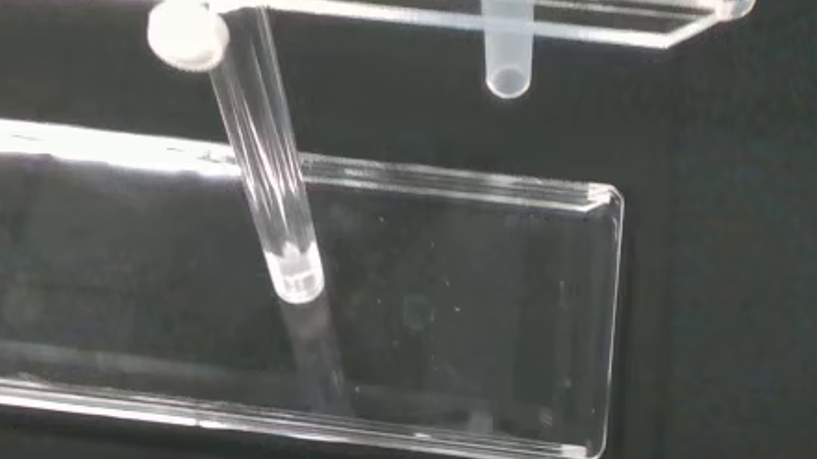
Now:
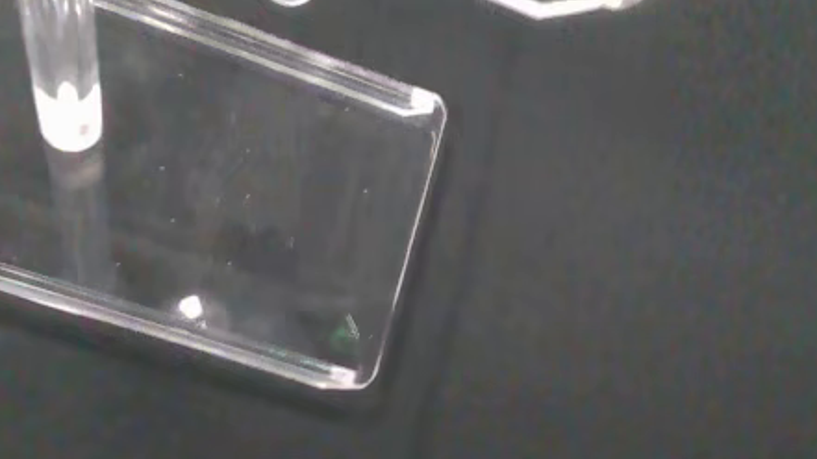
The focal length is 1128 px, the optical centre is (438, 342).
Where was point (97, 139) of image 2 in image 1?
[321, 289]
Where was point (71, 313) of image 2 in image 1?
[324, 441]
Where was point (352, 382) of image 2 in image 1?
[585, 456]
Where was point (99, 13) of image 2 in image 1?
[307, 184]
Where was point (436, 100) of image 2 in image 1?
[611, 190]
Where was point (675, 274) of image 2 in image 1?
out of view
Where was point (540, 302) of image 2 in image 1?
[750, 353]
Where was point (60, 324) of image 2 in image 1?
[316, 452]
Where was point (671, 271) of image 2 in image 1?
out of view
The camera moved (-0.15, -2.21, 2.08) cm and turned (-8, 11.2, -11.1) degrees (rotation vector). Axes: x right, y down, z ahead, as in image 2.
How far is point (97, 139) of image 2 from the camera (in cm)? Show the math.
Match in image 1: (321, 289)
Lens distortion: small
With the camera's turn undone = (321, 289) rotated by (8, -11.2, 11.1) degrees = (116, 79)
Shift in y = 79 - 139 = -60 px
Pixels from centre = 79 - 342 = -263 px
Depth = (focal length * move down - pixels from centre * move ahead) / shift = (1128 * (-2.21) - (-263) * 2.08) / (-60) = (-2492.88 - (-547.04)) / (-60) = -1945.84 / (-60) = 32.4 cm
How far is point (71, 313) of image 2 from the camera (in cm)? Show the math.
Match in image 1: (324, 441)
Lens distortion: small
With the camera's turn undone = (324, 441) rotated by (8, -11.2, 11.1) degrees = (93, 238)
Shift in y = 238 - 313 = -75 px
Pixels from centre = 238 - 342 = -104 px
Depth = (focal length * move down - pixels from centre * move ahead) / shift = (1128 * (-2.21) - (-104) * 2.08) / (-75) = (-2492.88 - (-216.32)) / (-75) = -2276.56 / (-75) = 30.4 cm
